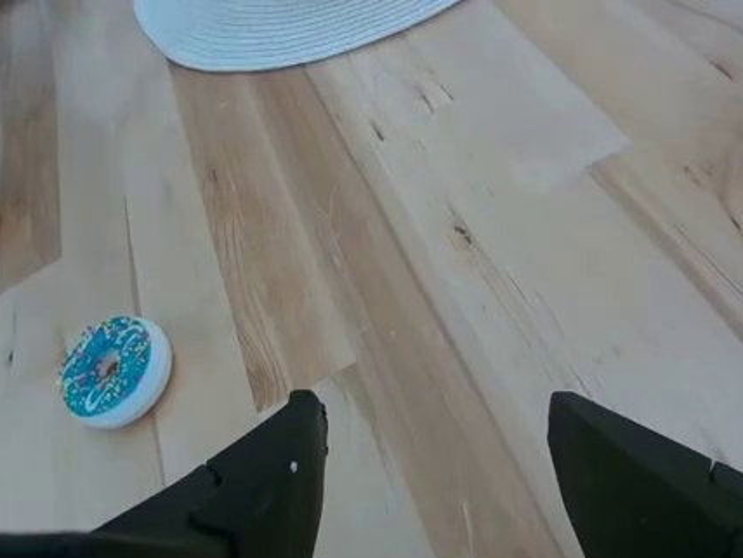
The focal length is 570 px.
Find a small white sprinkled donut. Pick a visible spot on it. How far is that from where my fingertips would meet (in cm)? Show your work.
Where the fingertips would meet: pixel (440, 416), depth ~ 10.9 cm
Small white sprinkled donut: pixel (115, 372), depth ~ 22.8 cm
Forward = object depth - fingertip depth = 22.8 - 10.9 = 11.9 cm
Right of the fingertips ~ -12.0 cm
Down from the fingertips ~ 0.3 cm
Total distance = sqrt(forward**2 + right**2 + down**2) = sqrt(11.9**2 + (-12.0)**2 + 0.3**2) = 16.9 cm
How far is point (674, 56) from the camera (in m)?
0.226
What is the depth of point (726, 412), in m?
0.161
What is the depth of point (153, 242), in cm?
28.3
